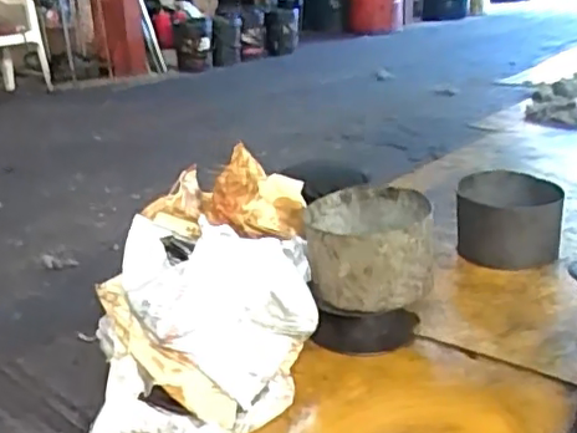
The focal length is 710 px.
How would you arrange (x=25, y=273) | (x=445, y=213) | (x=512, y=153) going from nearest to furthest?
(x=25, y=273)
(x=445, y=213)
(x=512, y=153)

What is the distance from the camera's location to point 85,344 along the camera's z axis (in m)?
1.70

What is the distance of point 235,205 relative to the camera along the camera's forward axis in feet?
5.50

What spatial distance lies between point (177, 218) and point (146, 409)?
0.48 meters

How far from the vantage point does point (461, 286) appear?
181.5 centimetres

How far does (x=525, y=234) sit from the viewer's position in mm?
1819

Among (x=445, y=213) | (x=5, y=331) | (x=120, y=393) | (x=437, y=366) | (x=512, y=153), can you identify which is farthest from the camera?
(x=512, y=153)

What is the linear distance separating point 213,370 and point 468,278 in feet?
2.51

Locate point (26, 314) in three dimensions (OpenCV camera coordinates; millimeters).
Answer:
(-712, 266, 1914)

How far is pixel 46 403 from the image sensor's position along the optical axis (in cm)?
150.8

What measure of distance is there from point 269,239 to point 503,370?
0.58 m

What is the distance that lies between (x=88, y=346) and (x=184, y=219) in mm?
388

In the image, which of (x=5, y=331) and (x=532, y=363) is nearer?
(x=532, y=363)

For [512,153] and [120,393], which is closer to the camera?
[120,393]

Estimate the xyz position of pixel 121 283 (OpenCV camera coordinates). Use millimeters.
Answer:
(-353, 140, 1485)

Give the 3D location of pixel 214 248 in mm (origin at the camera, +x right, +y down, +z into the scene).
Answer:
(-162, 69, 1540)

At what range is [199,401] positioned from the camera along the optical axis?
54.09 inches

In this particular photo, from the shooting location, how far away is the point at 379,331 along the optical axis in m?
1.60

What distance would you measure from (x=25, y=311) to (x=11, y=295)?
0.13m

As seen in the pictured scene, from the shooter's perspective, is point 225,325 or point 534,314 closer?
point 225,325

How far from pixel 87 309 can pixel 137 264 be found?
388 mm

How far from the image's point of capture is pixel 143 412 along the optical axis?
4.379 ft

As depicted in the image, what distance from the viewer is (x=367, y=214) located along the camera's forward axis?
66.83 inches
